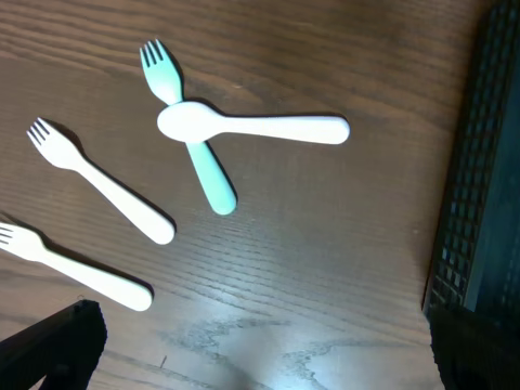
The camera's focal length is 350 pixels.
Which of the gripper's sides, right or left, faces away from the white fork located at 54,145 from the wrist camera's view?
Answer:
Right
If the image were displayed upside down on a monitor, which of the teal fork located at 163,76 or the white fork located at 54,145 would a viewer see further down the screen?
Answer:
The teal fork
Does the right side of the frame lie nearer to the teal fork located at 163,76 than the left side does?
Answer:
No
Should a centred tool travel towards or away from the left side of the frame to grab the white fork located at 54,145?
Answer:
Towards
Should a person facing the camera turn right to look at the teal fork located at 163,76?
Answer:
Yes
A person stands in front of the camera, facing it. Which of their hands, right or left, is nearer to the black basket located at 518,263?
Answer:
Left
